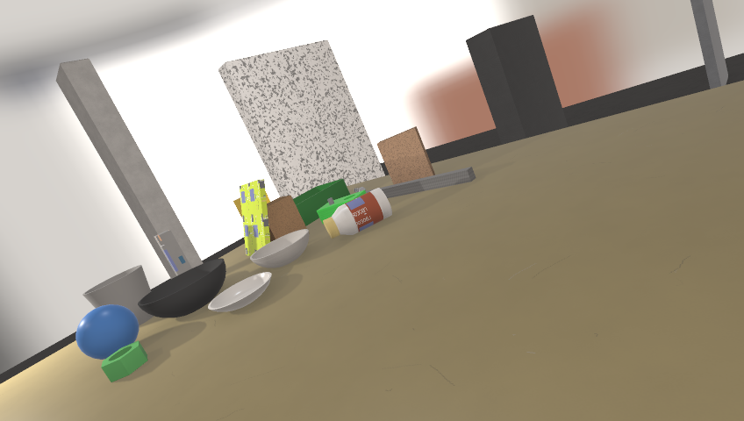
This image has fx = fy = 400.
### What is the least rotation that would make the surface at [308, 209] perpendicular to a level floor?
approximately 0°

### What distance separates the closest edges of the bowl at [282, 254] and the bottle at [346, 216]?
approximately 27 mm

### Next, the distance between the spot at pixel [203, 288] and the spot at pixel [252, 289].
approximately 70 mm

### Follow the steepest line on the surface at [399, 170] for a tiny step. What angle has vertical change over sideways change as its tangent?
approximately 90°

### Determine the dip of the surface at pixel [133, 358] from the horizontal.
approximately 90°

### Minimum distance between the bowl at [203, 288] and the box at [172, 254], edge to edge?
approximately 61 mm

